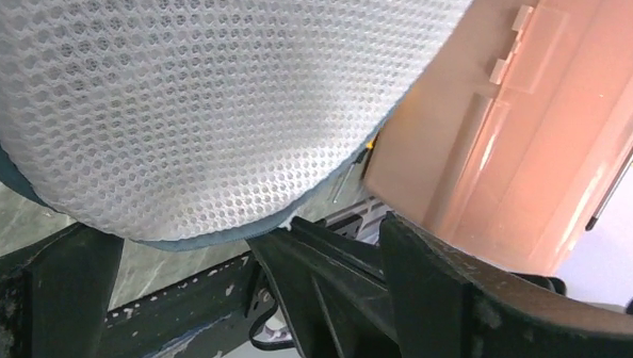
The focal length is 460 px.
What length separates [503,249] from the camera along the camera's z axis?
1.533 feet

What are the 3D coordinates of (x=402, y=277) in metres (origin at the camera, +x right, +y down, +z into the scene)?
(0.022, 0.026, 0.125)

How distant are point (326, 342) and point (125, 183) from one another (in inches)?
5.05

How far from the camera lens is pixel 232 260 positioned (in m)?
0.40

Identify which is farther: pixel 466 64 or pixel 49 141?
pixel 466 64

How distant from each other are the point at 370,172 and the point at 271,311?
187 mm

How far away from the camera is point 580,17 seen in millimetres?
391

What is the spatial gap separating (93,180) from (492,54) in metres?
0.39

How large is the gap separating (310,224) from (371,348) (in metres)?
0.06

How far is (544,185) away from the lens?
1.442 feet

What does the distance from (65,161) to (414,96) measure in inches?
16.35

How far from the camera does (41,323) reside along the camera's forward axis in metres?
0.09

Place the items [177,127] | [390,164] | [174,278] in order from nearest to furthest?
[177,127], [174,278], [390,164]

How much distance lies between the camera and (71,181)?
0.10 m

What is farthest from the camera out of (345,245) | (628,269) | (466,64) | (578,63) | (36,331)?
(628,269)

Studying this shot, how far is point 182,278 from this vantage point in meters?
0.35

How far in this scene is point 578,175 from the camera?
426mm

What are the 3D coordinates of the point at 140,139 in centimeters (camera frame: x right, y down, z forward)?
(-4.5, -1.0, 11.2)

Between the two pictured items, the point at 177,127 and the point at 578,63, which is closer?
the point at 177,127

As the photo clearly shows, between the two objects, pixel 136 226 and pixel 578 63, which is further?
pixel 578 63

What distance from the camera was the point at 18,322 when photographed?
3.24 inches

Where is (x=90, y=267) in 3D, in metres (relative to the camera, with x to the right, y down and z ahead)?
(-0.060, 0.024, 0.117)
